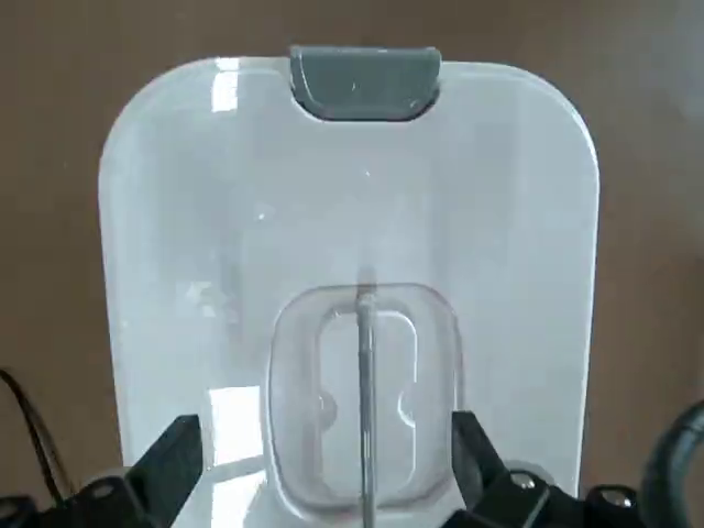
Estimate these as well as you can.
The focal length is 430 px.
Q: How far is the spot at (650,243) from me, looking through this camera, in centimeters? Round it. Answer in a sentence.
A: The camera is separated from the spot at (650,243) by 38 centimeters.
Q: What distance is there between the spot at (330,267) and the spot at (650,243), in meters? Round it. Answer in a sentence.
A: The straight-line distance between the spot at (330,267) and the spot at (650,243) is 0.33 meters.
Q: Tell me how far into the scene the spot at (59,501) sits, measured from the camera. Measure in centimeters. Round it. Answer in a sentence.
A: From the viewpoint of this photo, the spot at (59,501) is 35 centimeters away.
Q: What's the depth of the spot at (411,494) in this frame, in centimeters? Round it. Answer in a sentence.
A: The camera is separated from the spot at (411,494) by 22 centimeters.
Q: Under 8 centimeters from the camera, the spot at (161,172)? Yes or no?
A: No
